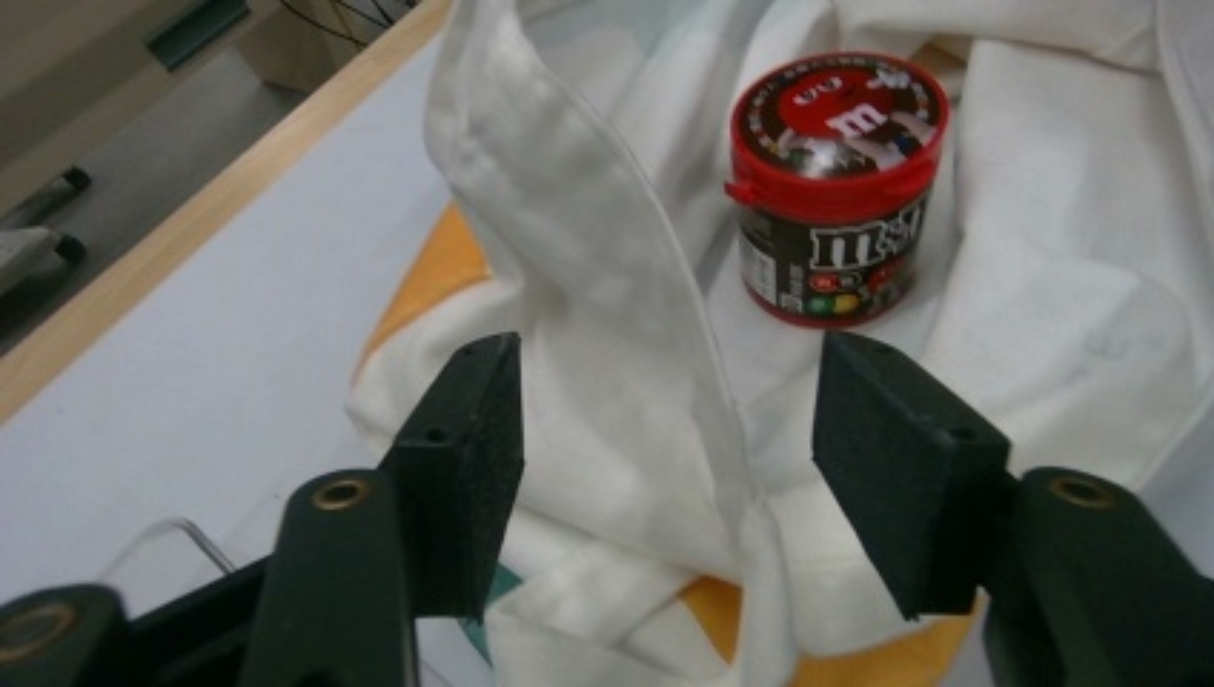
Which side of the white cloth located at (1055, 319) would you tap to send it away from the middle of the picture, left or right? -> left
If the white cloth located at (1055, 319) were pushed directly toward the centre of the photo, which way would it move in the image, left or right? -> left
